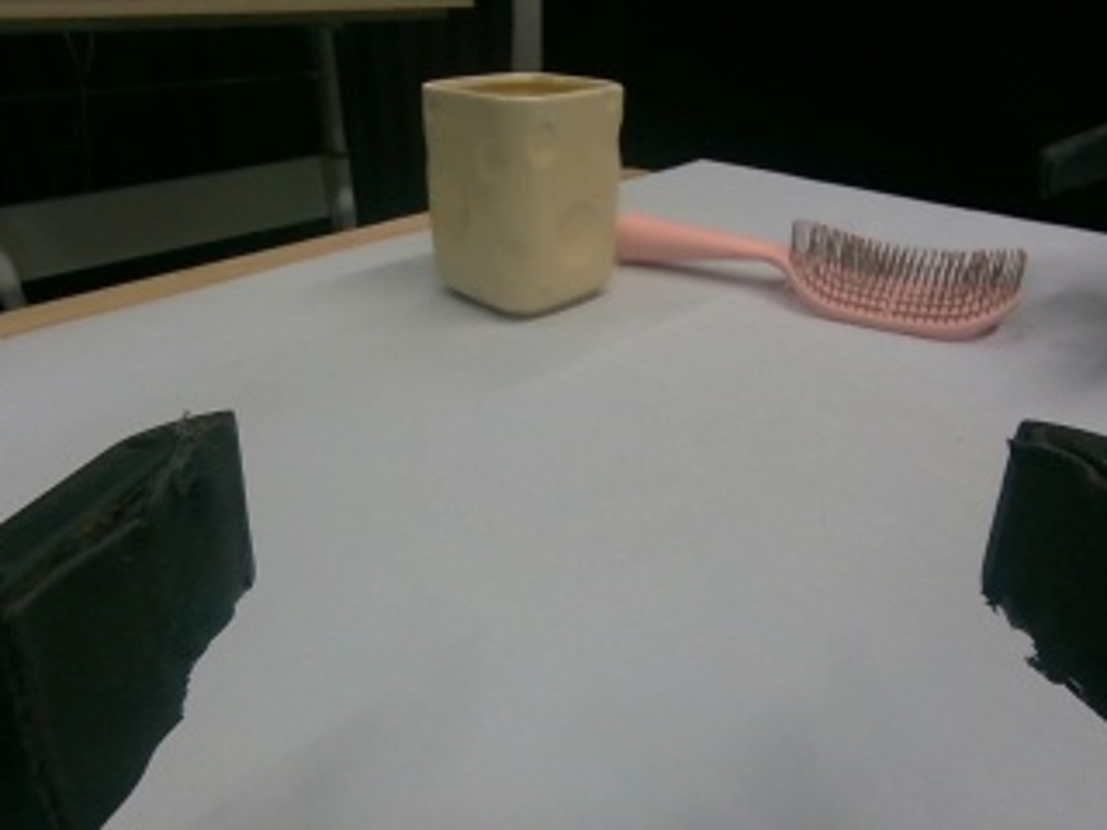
Question: In the camera's frame, with x right, y down, z forward, what is the (x, y, z) position of the cup in cm?
Answer: [-1.3, -13.2, 34.2]

Question: Where is the hairbrush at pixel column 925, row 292 located with respect to the camera? Answer as x, y, z in cm, with axes x right, y down, z forward.
Answer: [20.3, -6.6, 40.1]

